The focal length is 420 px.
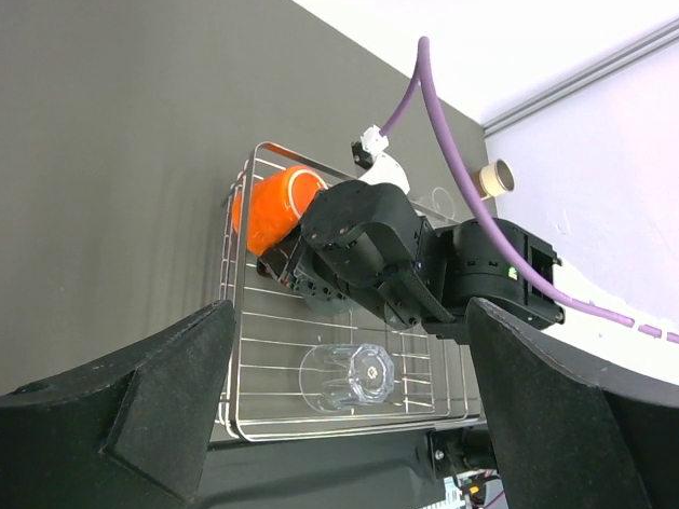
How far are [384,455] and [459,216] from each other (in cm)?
51.3

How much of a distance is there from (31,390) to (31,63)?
0.50 m

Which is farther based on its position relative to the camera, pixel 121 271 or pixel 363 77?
pixel 363 77

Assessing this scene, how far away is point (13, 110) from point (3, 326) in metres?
0.21

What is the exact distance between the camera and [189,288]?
0.48 m

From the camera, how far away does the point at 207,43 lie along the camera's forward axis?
59.0cm

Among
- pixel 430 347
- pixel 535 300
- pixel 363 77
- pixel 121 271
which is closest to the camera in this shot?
pixel 535 300

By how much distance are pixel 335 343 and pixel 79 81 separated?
1.438ft

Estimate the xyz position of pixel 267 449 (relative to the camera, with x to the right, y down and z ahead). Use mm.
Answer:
(-83, 224, 483)

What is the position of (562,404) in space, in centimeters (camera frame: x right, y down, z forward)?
(4.3, 2.9, 8.0)

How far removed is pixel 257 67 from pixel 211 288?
1.167ft

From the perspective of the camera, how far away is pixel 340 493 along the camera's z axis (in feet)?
1.74

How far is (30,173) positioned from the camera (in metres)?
0.41

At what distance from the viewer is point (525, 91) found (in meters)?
1.02

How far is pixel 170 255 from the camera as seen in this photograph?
47.5 cm

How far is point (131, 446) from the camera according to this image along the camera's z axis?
0.268ft

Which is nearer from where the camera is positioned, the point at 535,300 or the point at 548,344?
the point at 548,344

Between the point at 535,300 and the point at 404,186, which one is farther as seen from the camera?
the point at 404,186

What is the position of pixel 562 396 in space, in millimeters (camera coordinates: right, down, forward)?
(43, 27, 80)

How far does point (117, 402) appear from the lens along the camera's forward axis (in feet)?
0.25

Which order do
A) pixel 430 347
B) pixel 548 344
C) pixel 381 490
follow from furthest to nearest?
pixel 430 347 → pixel 381 490 → pixel 548 344

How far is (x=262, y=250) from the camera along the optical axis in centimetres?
47.3

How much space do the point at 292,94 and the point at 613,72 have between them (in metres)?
0.75
